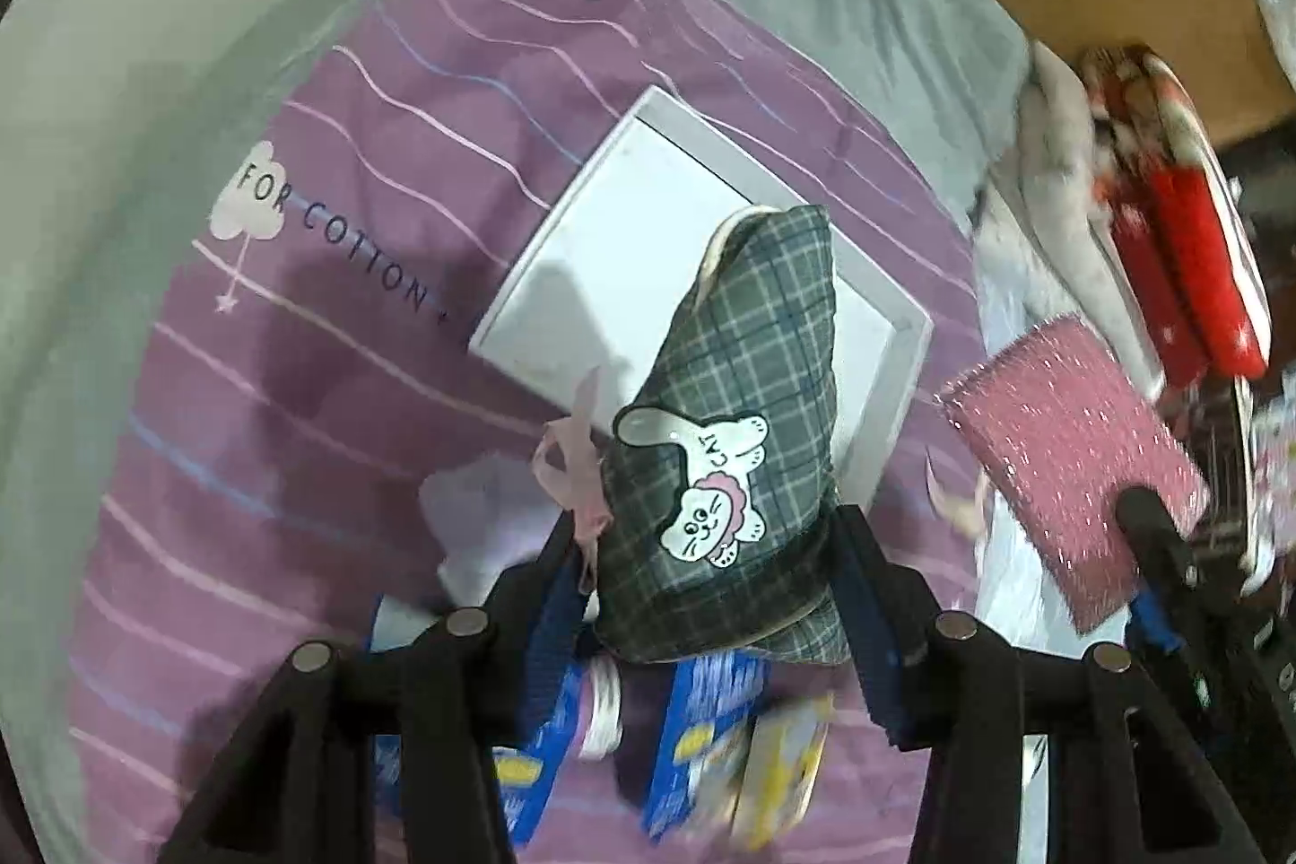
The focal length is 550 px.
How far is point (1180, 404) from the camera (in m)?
1.70
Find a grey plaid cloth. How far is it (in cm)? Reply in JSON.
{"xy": [747, 353], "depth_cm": 10.5}
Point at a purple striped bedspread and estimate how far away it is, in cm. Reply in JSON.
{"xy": [308, 373], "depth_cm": 20.5}
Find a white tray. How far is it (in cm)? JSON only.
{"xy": [592, 292], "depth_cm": 32.2}
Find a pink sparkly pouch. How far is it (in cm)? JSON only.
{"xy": [1061, 430], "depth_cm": 15.7}
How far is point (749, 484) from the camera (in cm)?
10.7
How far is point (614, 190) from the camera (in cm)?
33.5
